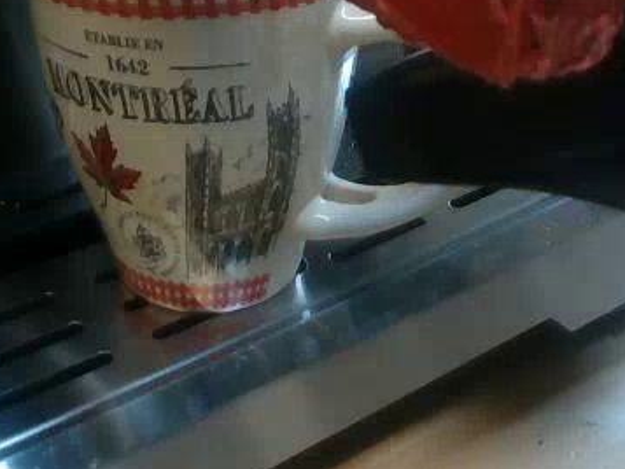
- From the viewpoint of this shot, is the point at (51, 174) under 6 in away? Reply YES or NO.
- NO
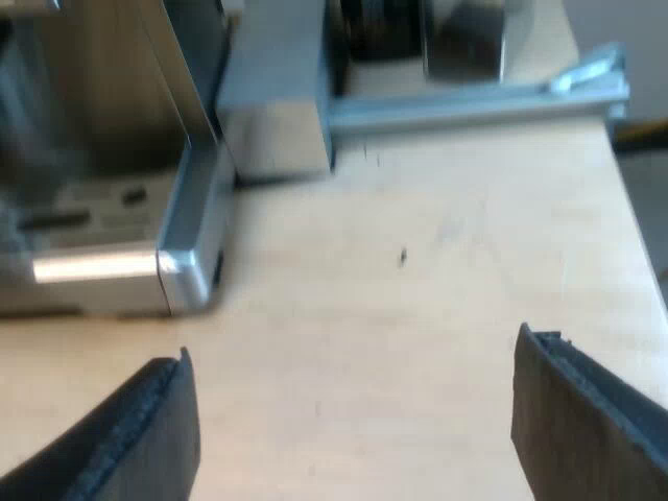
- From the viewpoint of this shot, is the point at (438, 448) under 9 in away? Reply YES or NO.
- NO
